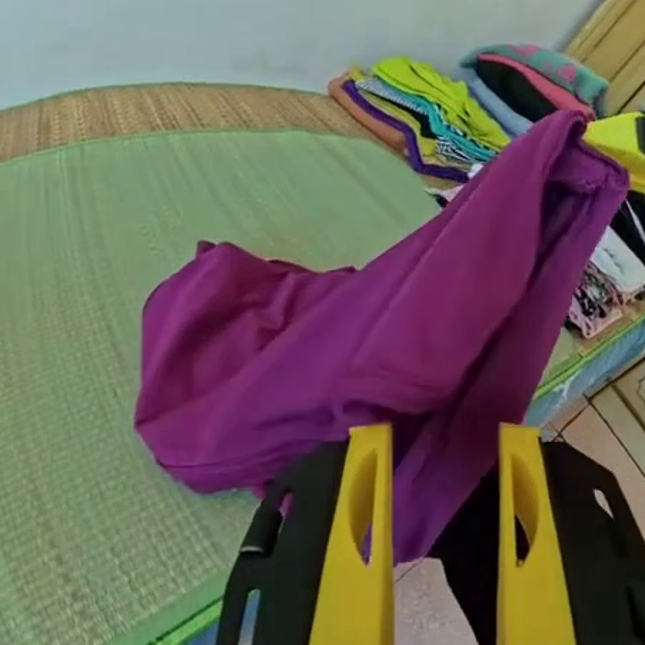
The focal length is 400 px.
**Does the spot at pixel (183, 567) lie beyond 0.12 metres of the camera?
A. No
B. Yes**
B

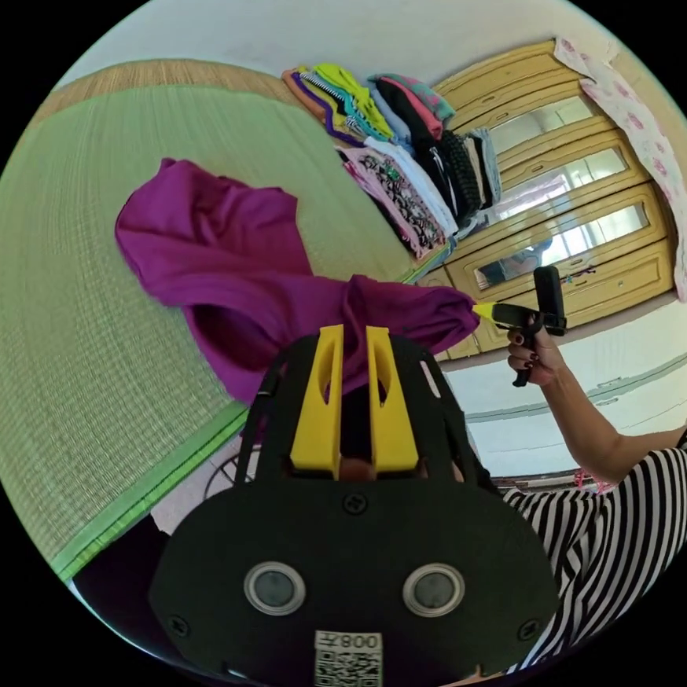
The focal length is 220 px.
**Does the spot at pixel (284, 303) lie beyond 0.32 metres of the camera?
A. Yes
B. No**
B

